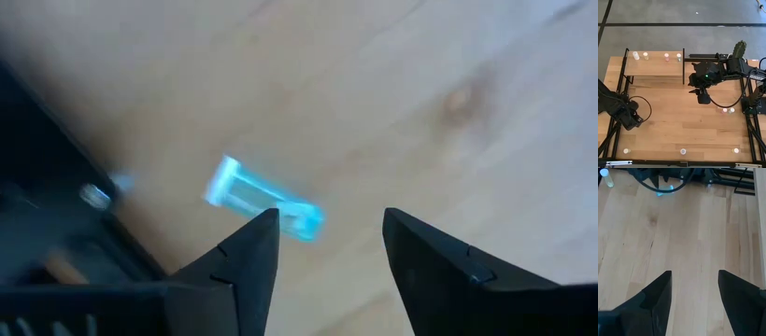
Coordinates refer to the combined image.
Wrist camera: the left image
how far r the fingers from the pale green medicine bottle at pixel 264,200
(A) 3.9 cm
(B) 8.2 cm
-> B
